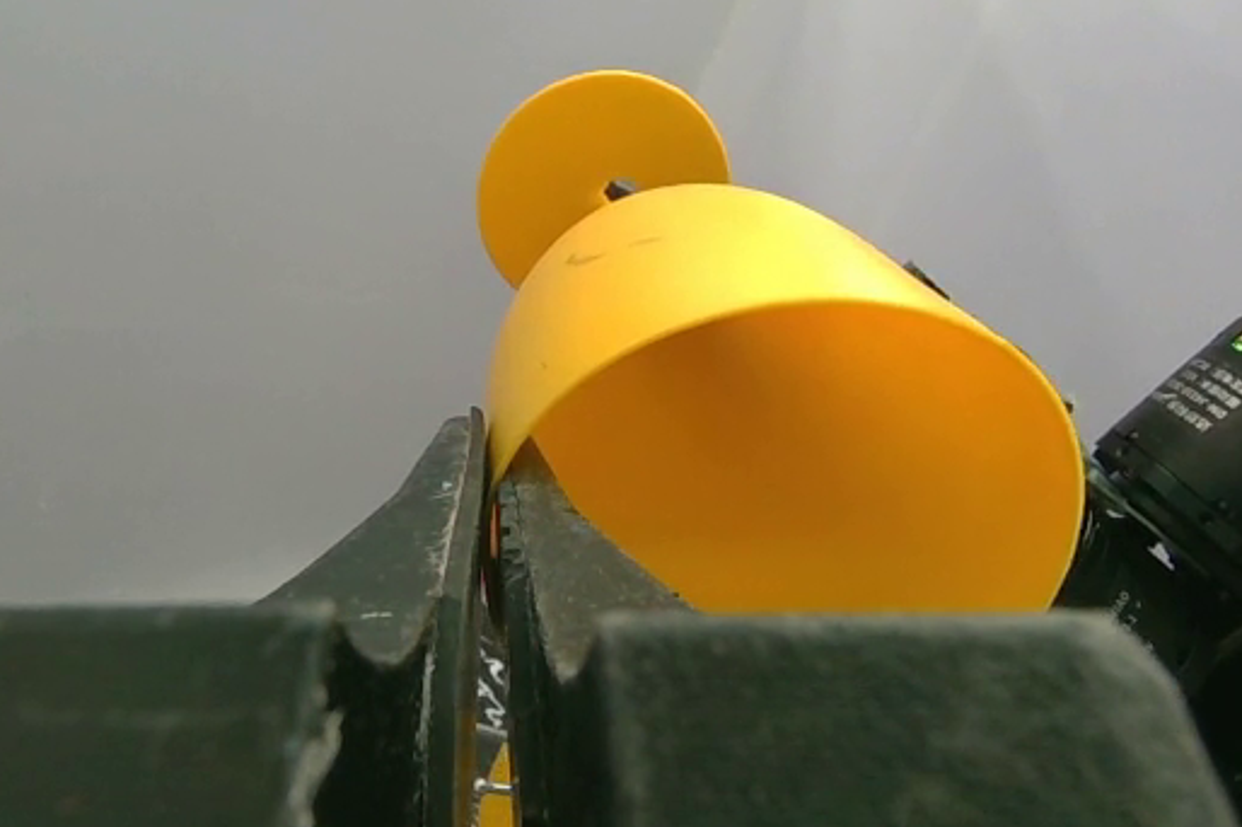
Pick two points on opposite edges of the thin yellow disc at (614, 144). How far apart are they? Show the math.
True size ≈ 6.9 cm
Endpoints: (479, 212), (697, 104)
Size in the image = √((697 − 479)² + (212 − 104)²) = 243 px
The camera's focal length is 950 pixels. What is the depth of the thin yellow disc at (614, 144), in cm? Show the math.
Distance from the camera = focal length × true size ÷ size in the image = 950 × 6.9 ÷ 243 = 27.0 cm
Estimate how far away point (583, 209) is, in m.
0.27
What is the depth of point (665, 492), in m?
0.18
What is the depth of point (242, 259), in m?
0.72
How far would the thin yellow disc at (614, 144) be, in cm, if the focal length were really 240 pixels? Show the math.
Distance from the camera = focal length × true size ÷ size in the image = 240 × 6.9 ÷ 243 = 6.8 cm
